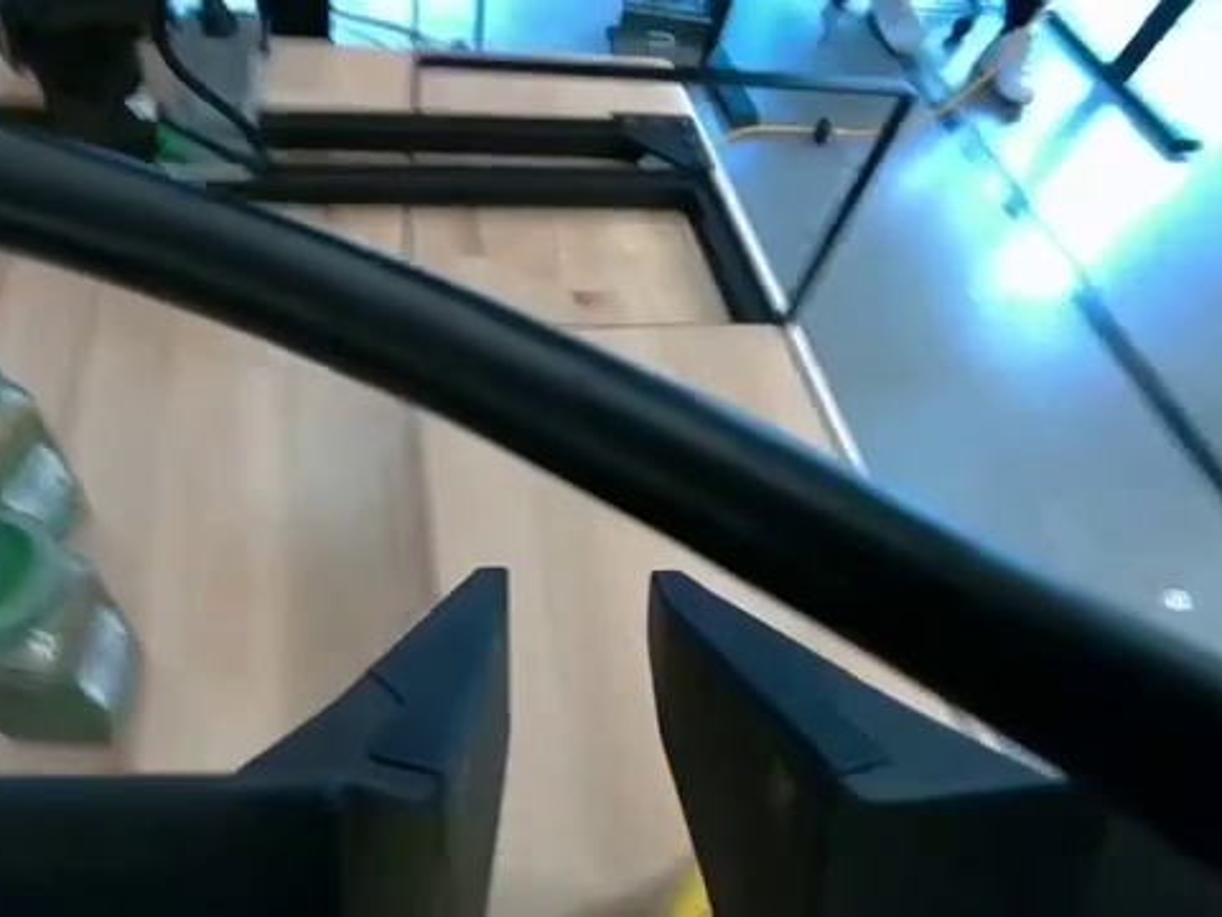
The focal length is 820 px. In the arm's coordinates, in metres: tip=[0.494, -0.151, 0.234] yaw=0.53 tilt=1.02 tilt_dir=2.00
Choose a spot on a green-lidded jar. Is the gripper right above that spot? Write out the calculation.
Green-lidded jar: pixel (1, 602)
Spot straight below the gripper: (427, 911)
Error right in the picture ≈ -0.134 m
Error up in the picture ≈ 0.058 m
Picture right, in the arm's axes = (cos(yaw), sin(yaw)) = (cos(0.53), sin(0.53)) = (0.863, 0.506)
Picture up, in the arm's axes = (-sin(yaw), cos(yaw)) = (-0.506, 0.863)
Move = error right × picture right + error up × picture up = -0.134 × (0.863, 0.506) + 0.058 × (-0.506, 0.863) = (-0.145, -0.018) m
New position = tip + move = (0.494, -0.151) + (-0.145, -0.018) = (0.349, -0.169) m
Length of the move = √((-0.145)² + (-0.018)²) = 0.146 m
Lined up (within 0.02 m)? 0.146 ≥ 0.02, so no
